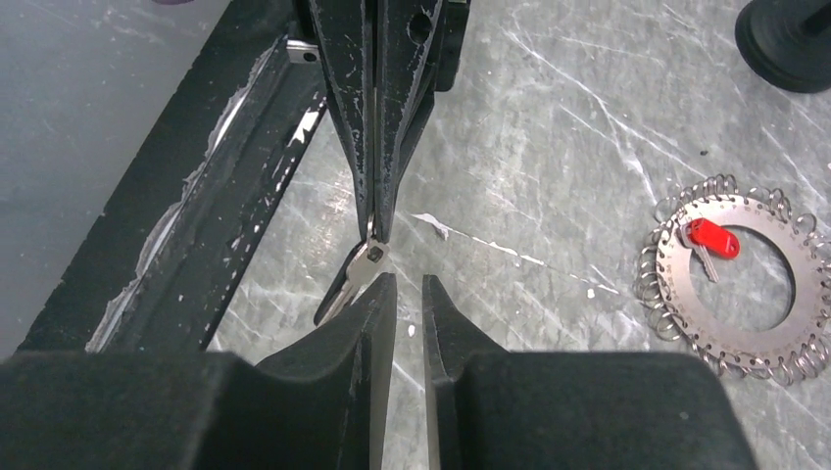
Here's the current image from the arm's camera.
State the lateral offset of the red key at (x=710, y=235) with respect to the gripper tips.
23.7 centimetres right
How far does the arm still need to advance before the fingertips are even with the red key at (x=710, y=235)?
13.7 centimetres
